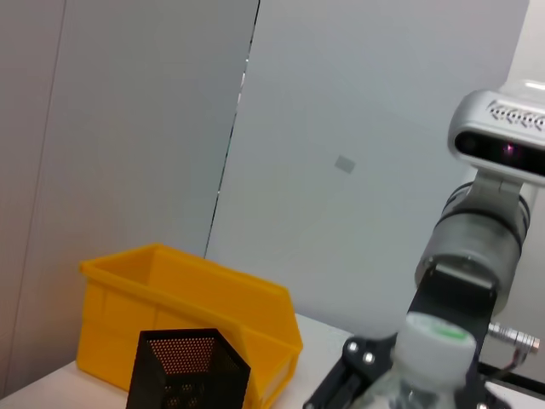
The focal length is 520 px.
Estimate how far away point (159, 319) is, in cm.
50.3
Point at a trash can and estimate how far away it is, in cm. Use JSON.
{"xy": [197, 311], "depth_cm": 48.2}
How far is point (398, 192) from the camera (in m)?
0.825
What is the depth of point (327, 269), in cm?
86.5
